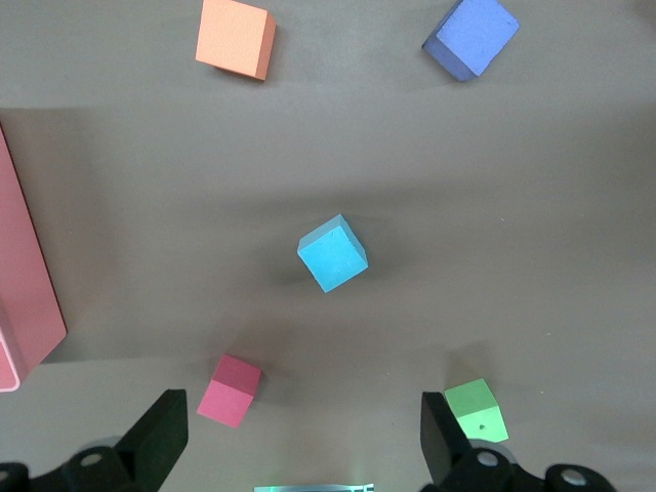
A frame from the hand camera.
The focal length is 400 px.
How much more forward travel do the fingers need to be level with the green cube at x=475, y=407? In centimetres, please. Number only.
35.1

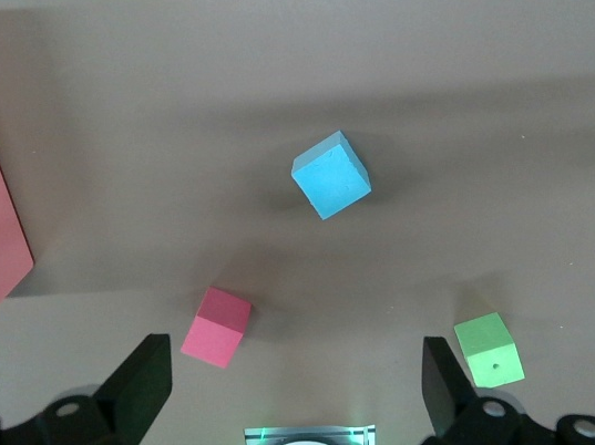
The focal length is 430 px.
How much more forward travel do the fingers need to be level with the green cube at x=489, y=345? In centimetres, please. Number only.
33.8

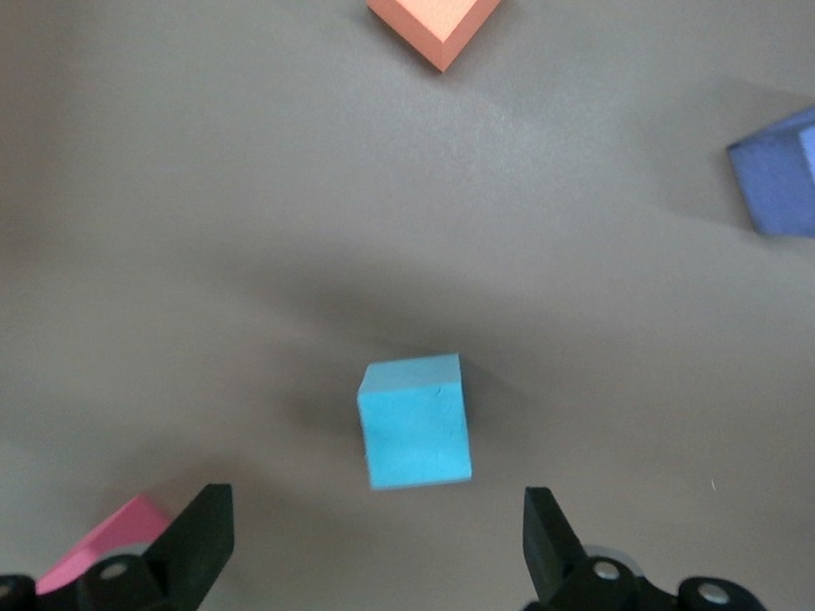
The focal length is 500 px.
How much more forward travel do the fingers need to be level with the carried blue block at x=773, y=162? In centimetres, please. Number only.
11.3

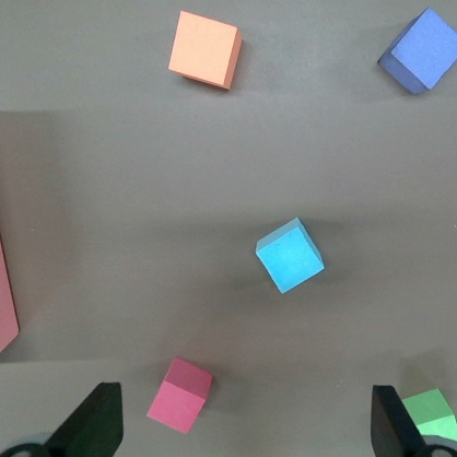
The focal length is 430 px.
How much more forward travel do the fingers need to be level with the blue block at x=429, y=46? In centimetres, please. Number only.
29.8

